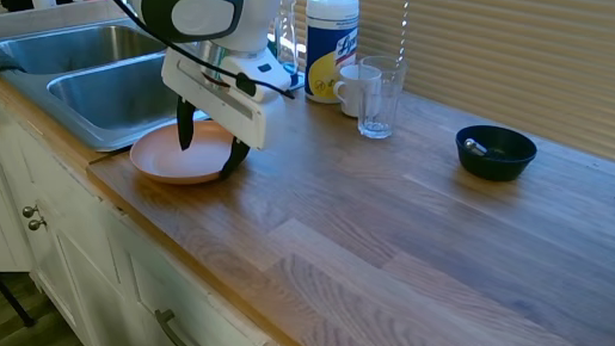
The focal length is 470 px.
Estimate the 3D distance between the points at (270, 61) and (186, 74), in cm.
12.7
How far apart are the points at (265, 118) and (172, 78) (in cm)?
17.2
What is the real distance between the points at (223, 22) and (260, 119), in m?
0.133
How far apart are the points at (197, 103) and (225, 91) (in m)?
0.057
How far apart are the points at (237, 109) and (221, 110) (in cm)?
2.9
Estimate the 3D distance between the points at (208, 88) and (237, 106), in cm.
5.0
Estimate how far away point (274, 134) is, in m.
0.617
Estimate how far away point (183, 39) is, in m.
0.501
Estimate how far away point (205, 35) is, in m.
0.505
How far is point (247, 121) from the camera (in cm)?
61.5
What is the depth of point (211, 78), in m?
0.603
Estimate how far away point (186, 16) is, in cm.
48.1
